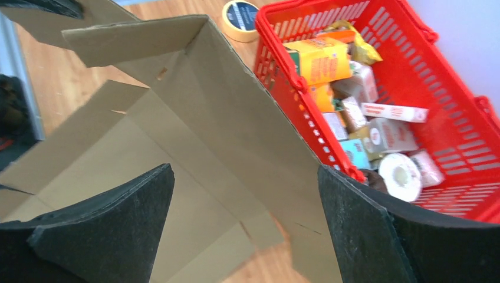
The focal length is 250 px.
What's the spacing between the jaw tips and the box at x=318, y=54? Answer in cm. A rough figure will do. Digits only.
37
